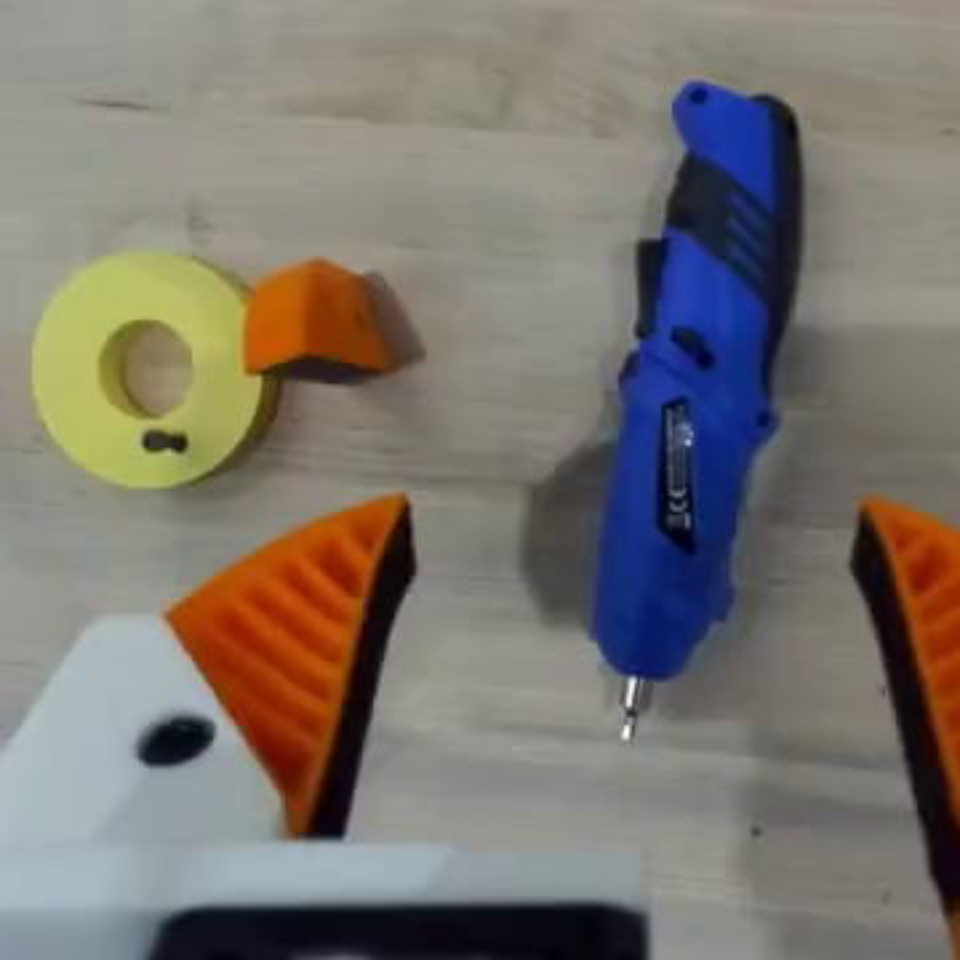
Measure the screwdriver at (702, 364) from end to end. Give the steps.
Actual size: about 20.1 cm
Endpoints: (656, 682), (742, 93)
Size in the image = sqrt((742 - 656)^2 + (682 - 93)^2) = 595 px
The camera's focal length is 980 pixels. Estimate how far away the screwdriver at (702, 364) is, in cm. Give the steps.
Depth = focal length * actual size / size in the image = 980 * 20.1 / 595 = 33.1 cm
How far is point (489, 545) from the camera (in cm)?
37.4
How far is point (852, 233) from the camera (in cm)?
36.0
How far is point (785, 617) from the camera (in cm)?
36.8
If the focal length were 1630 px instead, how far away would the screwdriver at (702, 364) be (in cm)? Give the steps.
Depth = focal length * actual size / size in the image = 1630 * 20.1 / 595 = 55.1 cm
